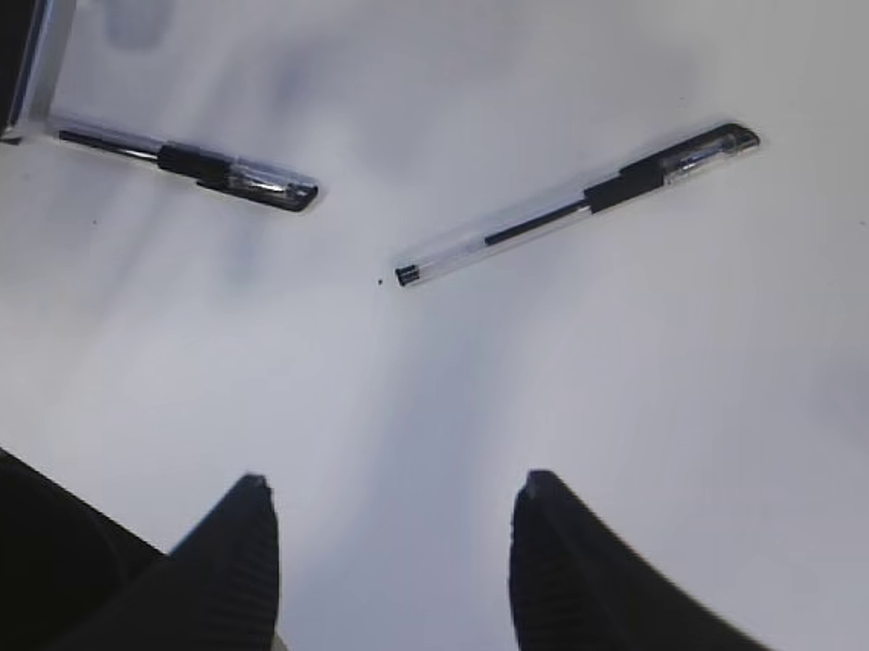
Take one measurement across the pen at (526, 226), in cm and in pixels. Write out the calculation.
Real span ~ 15.1 cm
Opposite edges: (398, 280), (752, 132)
Span in pixels = sqrt((752 - 398)**2 + (280 - 132)**2) = 384 px
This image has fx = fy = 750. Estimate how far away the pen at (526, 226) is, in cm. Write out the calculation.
Distance = focal length * real span / span in pixels = 750 * 15.1 / 384 = 29.5 cm
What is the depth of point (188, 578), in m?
0.085
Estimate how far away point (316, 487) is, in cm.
33.1
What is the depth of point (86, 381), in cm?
33.7
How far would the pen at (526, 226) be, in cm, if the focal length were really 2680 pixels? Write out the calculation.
Distance = focal length * real span / span in pixels = 2680 * 15.1 / 384 = 105.4 cm
